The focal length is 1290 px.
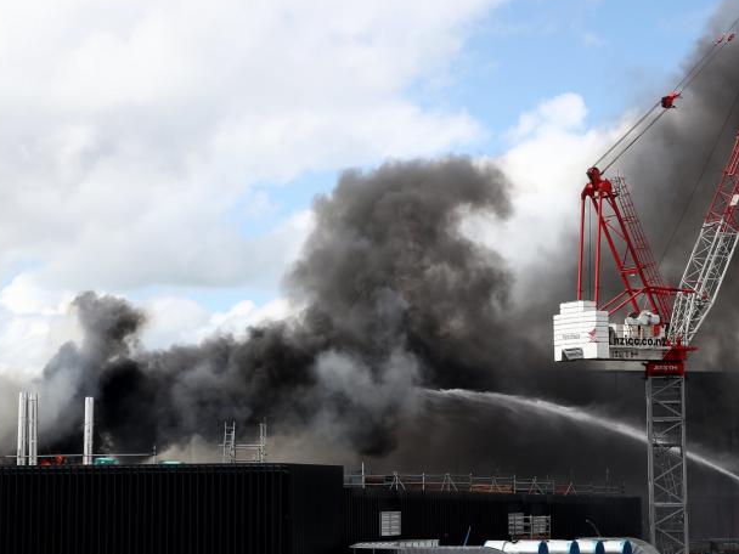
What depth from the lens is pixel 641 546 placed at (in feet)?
199

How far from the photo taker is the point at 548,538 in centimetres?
7399

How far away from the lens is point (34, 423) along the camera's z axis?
4885 centimetres

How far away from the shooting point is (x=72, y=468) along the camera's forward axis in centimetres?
4170

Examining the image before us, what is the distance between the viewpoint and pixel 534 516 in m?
72.9

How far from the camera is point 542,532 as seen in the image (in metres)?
73.3
